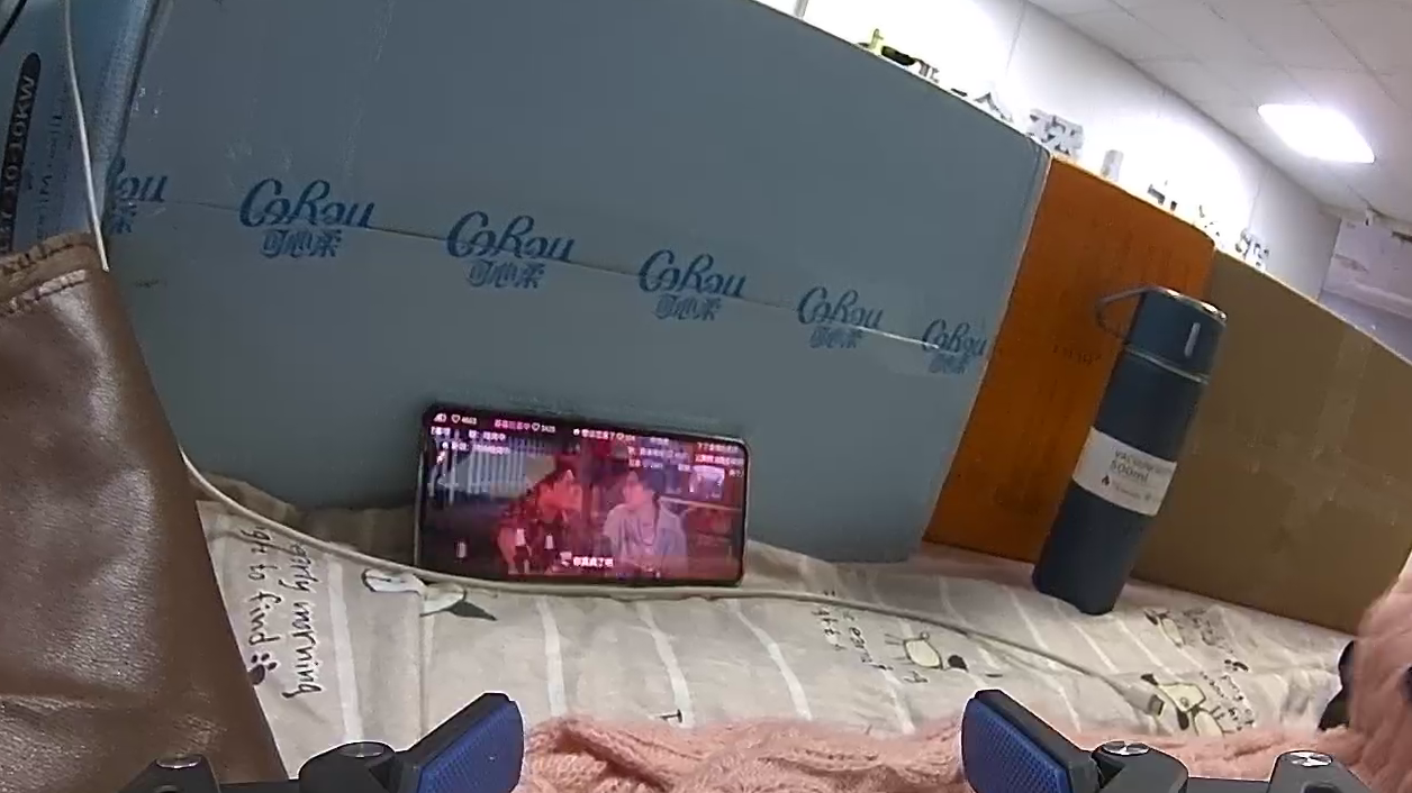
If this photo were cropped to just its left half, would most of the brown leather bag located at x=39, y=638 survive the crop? yes
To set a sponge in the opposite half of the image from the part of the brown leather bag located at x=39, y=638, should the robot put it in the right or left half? right
